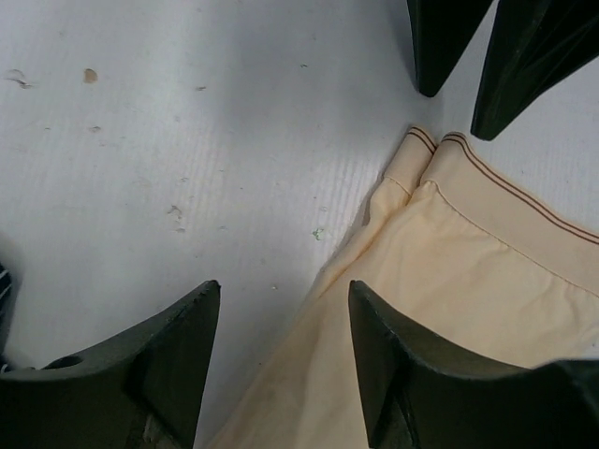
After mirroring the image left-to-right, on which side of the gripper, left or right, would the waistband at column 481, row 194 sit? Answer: Left.
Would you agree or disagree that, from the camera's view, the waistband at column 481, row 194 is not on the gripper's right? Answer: Disagree.
